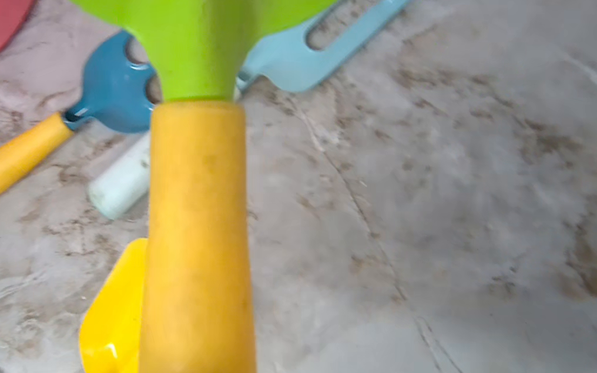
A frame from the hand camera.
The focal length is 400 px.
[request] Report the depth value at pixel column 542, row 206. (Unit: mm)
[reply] The estimated depth of pixel column 542, row 206 from the camera is 217 mm.
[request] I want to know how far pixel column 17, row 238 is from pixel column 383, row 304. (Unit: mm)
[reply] In the real scene, pixel column 17, row 238 and pixel column 383, row 304 are separated by 225 mm, point to point.
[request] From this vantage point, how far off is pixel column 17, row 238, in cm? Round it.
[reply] From the lens, pixel column 17, row 238 is about 22 cm away.
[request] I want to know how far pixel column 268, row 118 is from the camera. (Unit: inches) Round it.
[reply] The estimated depth of pixel column 268, row 118 from the camera is 9 in.
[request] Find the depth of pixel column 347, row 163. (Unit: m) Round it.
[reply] Pixel column 347, row 163 lies at roughly 0.23 m from the camera.
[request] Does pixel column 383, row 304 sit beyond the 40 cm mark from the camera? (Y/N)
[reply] N
